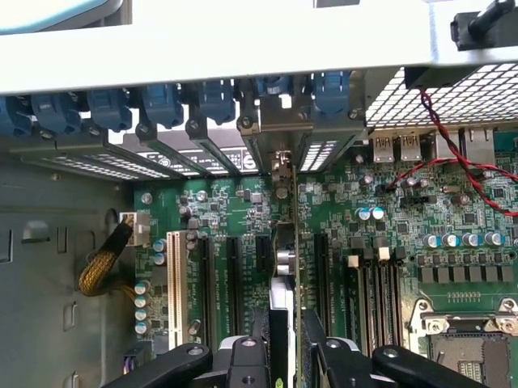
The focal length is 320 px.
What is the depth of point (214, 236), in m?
0.231
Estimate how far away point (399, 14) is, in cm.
7.8
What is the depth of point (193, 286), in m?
0.228
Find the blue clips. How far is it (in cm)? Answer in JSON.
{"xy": [214, 102], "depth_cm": 11.2}
